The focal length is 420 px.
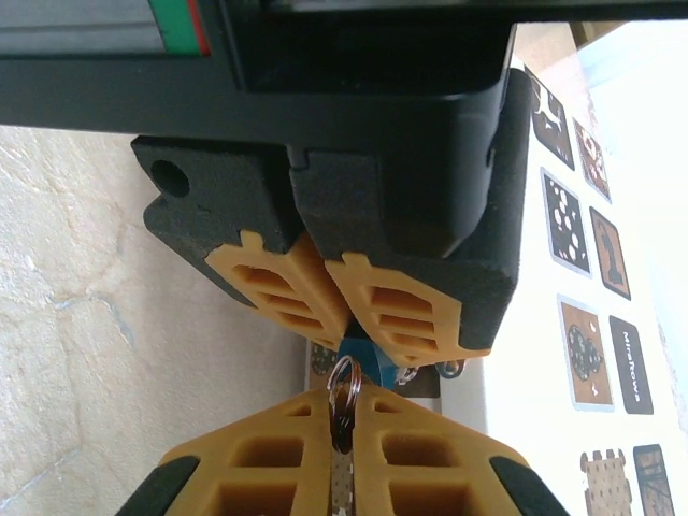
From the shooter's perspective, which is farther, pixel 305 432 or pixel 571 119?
pixel 571 119

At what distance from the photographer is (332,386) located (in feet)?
0.292

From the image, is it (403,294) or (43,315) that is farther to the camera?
(43,315)

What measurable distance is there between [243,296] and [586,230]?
16.6 centimetres

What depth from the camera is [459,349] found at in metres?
0.080

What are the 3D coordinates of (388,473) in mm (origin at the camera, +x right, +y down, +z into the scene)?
(6, 31, 60)

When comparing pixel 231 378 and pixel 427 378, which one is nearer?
pixel 427 378

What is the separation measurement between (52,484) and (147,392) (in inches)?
1.34

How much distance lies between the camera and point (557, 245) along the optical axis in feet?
0.552

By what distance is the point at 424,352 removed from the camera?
86 mm

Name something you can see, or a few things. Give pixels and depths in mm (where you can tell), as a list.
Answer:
- key [342,489]
- padlock [361,355]: 96 mm

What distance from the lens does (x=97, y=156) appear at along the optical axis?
0.492 feet

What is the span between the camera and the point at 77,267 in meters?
0.138

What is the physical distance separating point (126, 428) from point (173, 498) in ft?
0.322

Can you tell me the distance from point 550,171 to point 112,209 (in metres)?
0.175

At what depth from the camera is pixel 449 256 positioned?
0.051 meters

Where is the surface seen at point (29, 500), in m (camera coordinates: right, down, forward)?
(-0.089, 0.069, 0.117)

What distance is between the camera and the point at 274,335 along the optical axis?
0.178 m
